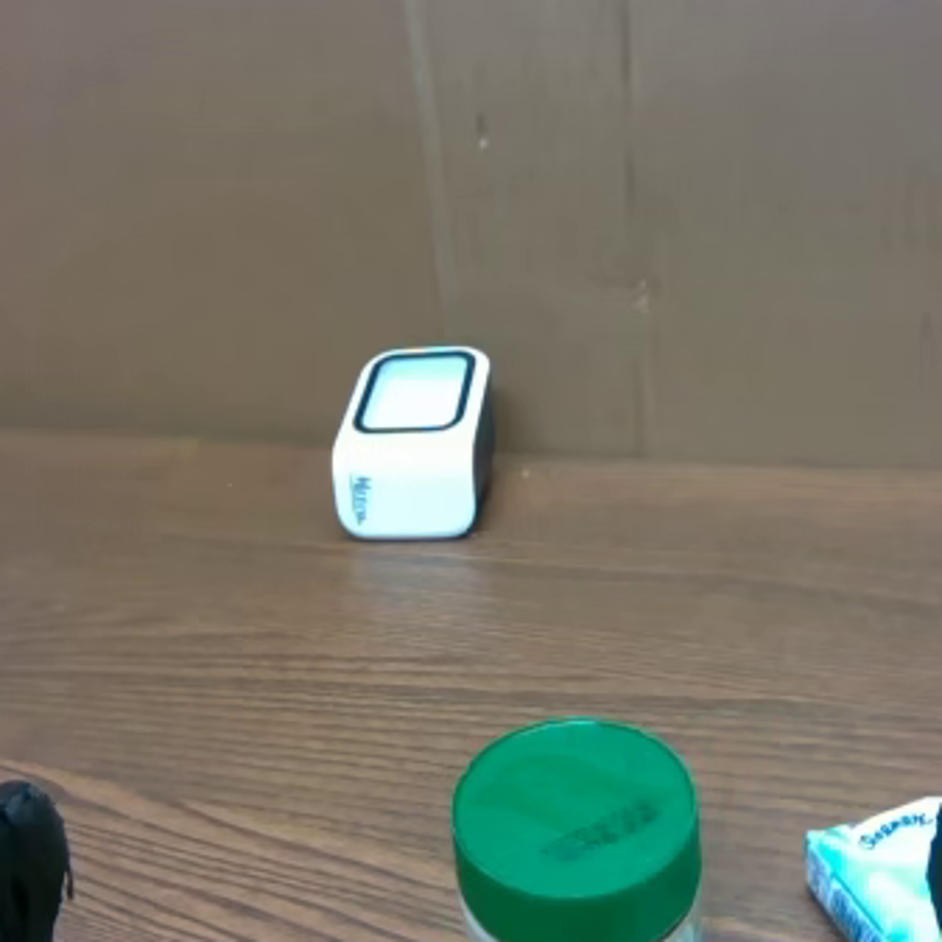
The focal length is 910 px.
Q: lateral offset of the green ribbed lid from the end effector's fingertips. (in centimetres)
1.9 cm right
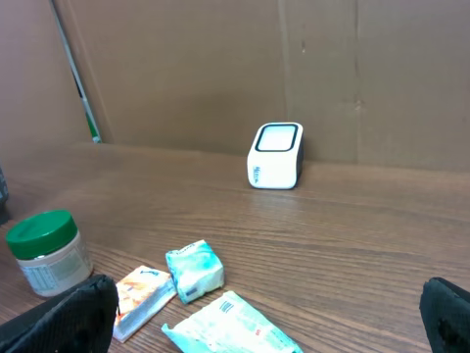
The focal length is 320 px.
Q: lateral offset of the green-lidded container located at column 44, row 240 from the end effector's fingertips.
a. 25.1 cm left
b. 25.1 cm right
a. 25.1 cm left
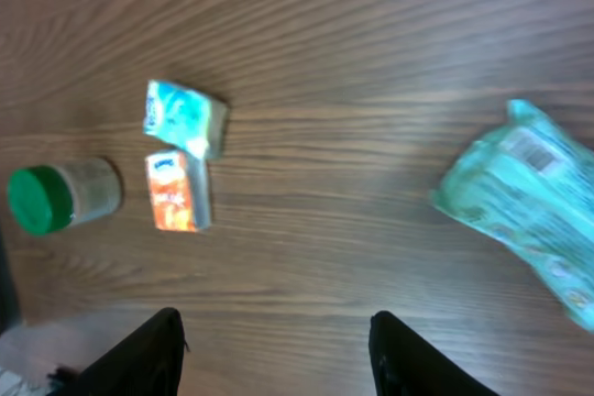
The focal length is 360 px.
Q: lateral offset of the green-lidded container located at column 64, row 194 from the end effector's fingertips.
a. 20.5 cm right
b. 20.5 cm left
b. 20.5 cm left
